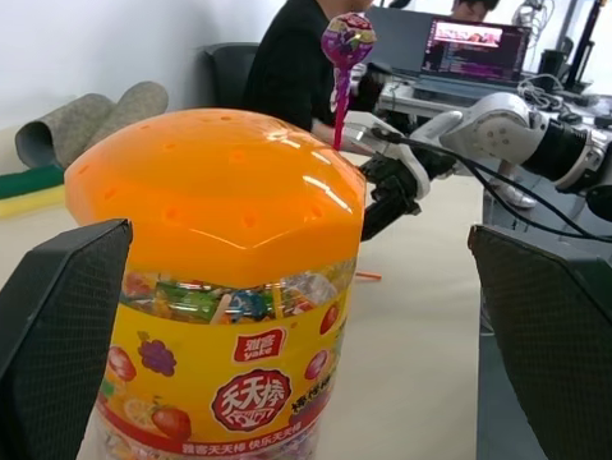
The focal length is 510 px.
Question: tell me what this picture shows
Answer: a big plastic candy container with an orange lid sits on a table between two dark gripper jaws, with a purple-wrapped lollipop standing at the lid, and a robot arm, a laptop and people behind it.

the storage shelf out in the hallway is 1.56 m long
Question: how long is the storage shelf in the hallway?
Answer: 1.56 m

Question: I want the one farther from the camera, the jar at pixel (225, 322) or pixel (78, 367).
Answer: the jar at pixel (225, 322)

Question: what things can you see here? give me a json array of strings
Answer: ["candy jar", "lollipop", "gripper jaws", "robot arm", "table", "laptop", "chair", "people", "cables", "rolled grey material"]

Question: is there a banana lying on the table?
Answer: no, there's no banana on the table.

